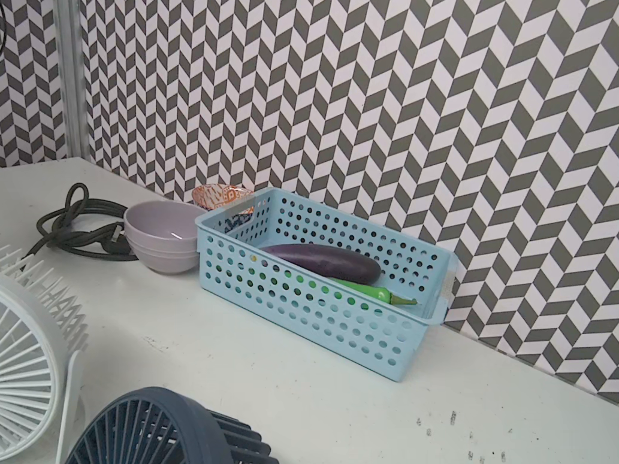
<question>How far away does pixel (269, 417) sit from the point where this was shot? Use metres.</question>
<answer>Close to 0.346 metres.</answer>
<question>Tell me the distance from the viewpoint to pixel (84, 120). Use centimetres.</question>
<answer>Somewhere near 83.9 centimetres.</answer>
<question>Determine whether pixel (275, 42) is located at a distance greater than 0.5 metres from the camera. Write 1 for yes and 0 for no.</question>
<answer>1</answer>
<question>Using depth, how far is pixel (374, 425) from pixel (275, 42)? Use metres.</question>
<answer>Looks like 0.482 metres.</answer>
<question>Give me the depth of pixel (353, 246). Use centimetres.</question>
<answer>58.2 centimetres or so.</answer>
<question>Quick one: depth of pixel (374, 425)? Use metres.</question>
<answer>The depth is 0.372 metres.</answer>
